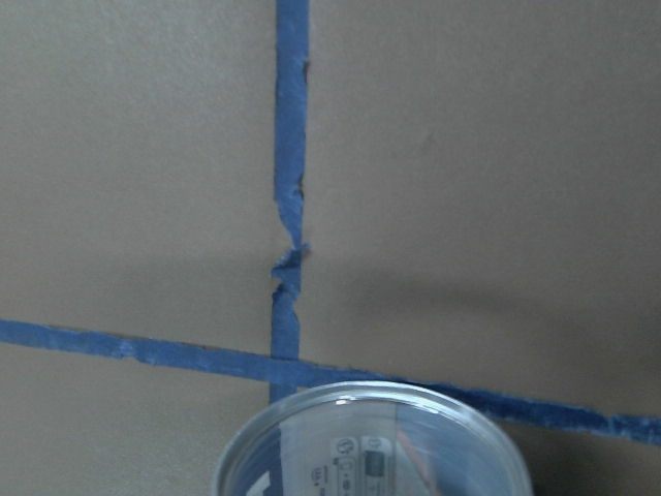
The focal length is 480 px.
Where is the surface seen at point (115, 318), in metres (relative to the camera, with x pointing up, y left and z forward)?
(-0.025, 0.079, 0.176)

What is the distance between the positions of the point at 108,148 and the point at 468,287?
0.414 feet

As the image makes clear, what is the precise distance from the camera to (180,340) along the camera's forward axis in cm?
17.2

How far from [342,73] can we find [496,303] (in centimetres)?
8.2

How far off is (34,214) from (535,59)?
0.568ft

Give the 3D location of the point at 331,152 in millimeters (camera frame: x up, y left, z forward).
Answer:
(30, 0, 146)

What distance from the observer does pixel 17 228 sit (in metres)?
0.18

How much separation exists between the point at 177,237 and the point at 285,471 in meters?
0.08

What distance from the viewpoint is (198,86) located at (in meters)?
0.15

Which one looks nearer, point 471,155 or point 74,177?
point 471,155

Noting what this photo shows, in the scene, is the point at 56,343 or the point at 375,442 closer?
the point at 375,442

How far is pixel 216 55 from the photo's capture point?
147mm

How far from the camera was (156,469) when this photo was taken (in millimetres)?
187

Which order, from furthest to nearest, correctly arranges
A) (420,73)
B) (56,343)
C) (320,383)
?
(56,343) > (320,383) > (420,73)

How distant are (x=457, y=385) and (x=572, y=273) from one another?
4.9 centimetres

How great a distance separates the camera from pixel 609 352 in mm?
141

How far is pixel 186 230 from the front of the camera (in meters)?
0.16

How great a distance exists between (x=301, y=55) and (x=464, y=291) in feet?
0.28

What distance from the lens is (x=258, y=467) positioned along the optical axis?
0.485ft

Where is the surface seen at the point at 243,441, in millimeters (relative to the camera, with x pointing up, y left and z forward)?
(-59, 27, 148)

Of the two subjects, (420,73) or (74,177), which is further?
(74,177)

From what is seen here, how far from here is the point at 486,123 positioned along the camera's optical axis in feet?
0.44

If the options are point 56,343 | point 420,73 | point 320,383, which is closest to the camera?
point 420,73
